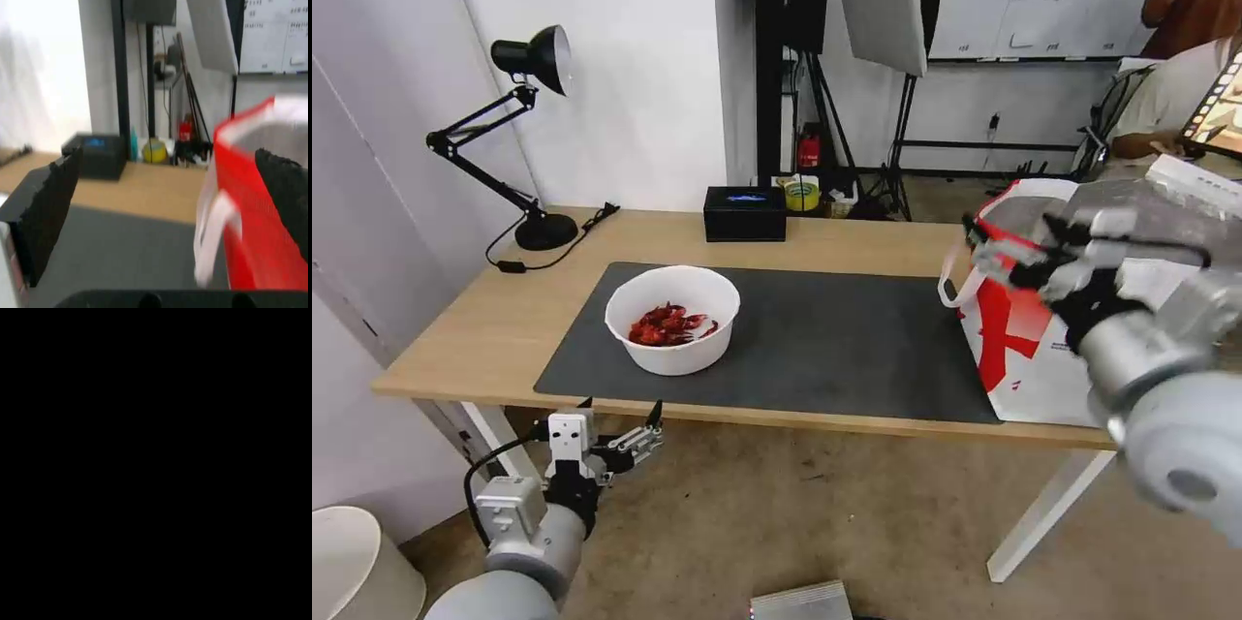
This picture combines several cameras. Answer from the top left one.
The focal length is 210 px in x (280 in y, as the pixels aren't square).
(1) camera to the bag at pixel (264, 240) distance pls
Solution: About 15.9 centimeters.
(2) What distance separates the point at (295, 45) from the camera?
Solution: 274.9 centimeters.
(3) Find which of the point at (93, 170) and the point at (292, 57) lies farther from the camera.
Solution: I'd go with the point at (292, 57).
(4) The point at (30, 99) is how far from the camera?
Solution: That's 92.4 centimeters.
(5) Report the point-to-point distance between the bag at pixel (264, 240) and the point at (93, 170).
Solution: Somewhere around 66.2 centimeters.
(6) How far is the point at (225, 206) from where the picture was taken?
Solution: The camera is 18.9 centimeters from the point at (225, 206).
